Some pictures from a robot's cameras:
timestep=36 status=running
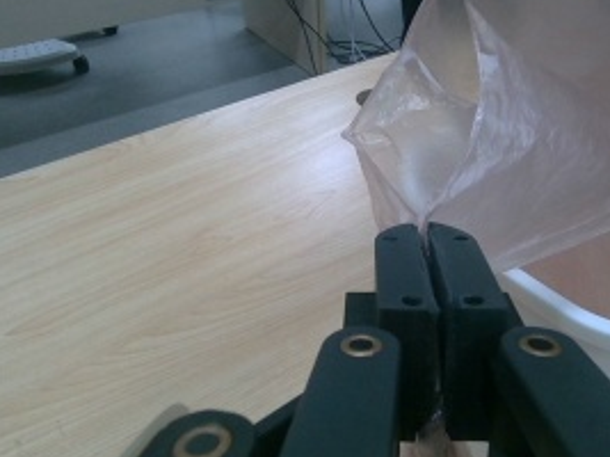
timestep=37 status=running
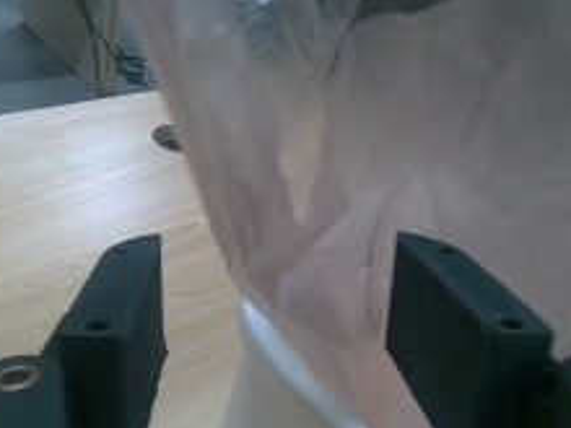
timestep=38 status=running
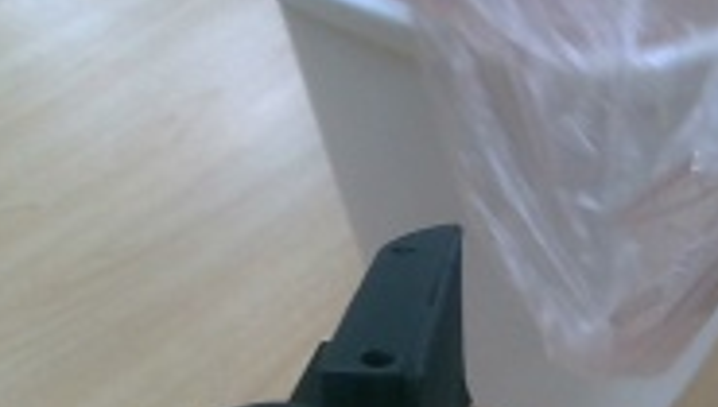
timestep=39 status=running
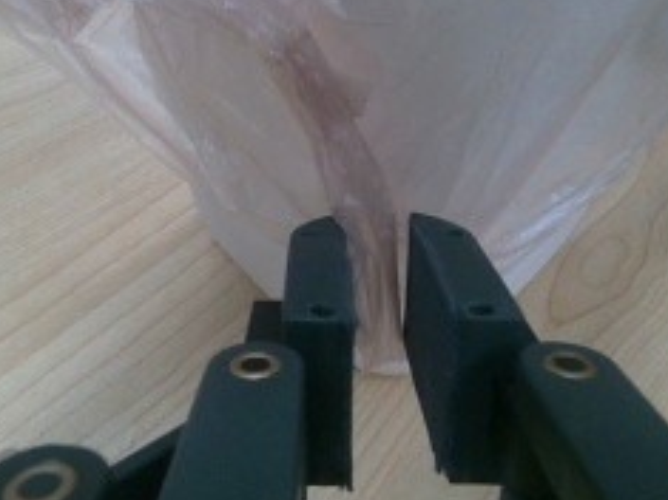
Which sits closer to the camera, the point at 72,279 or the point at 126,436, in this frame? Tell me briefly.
The point at 126,436 is in front.
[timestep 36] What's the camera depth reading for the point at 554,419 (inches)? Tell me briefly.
Looks like 2.1 inches.
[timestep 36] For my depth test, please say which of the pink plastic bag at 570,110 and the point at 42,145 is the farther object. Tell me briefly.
The point at 42,145, I'd say.
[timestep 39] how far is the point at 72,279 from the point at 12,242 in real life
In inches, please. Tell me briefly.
1.1 inches
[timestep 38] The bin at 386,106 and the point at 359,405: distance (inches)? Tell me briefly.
roughly 4.9 inches
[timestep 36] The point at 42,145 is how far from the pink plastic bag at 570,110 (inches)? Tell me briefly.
Close to 66.5 inches.
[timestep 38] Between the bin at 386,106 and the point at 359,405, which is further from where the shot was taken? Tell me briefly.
I think the bin at 386,106.
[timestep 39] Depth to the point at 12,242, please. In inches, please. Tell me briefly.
The depth is 8.2 inches.
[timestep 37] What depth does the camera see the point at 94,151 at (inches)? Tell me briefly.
Around 17.5 inches.
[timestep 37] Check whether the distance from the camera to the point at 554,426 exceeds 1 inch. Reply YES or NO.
YES
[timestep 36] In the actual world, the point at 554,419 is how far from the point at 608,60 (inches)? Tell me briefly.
Around 4.7 inches, point to point.
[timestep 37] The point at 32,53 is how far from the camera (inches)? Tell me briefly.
I'd estimate 71.3 inches.
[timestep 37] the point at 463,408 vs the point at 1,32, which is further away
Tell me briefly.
The point at 1,32, by depth.
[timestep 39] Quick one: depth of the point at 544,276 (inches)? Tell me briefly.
Looks like 8.1 inches.
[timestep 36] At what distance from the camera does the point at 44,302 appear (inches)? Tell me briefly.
About 14.3 inches.
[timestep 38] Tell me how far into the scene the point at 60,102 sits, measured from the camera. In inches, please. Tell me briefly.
About 17.5 inches.
